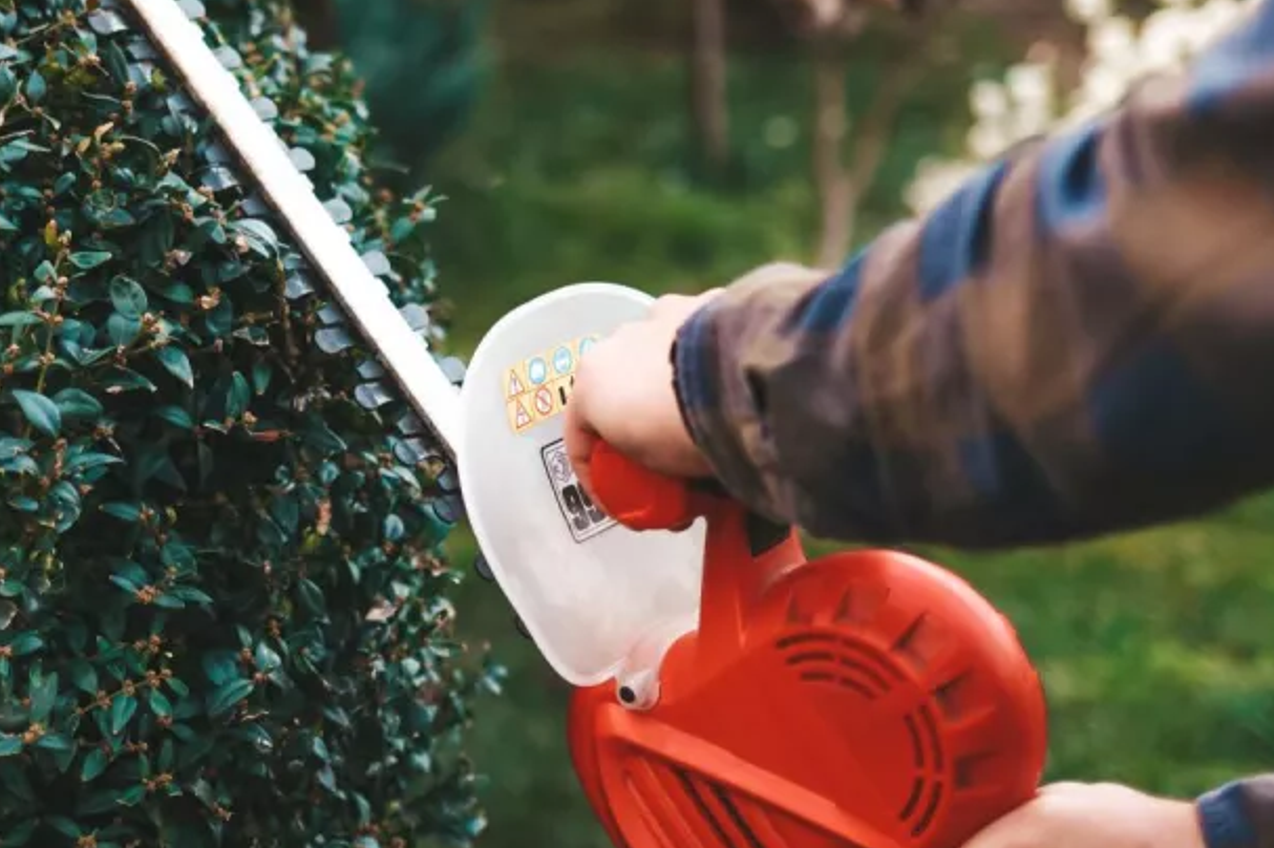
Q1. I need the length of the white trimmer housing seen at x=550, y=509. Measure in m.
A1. about 0.18 meters

